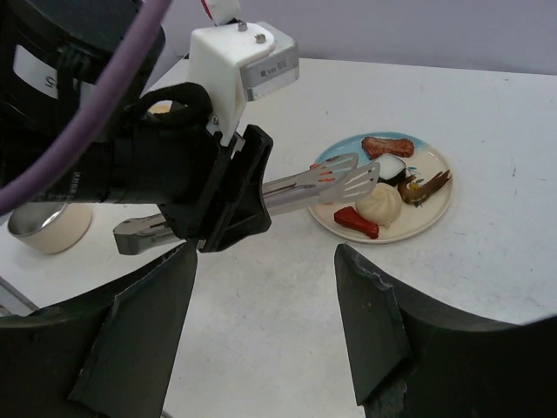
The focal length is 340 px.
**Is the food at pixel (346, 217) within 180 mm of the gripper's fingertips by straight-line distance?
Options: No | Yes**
No

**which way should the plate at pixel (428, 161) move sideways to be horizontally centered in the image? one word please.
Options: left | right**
left

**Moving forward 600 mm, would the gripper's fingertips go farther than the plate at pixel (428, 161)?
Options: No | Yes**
Yes

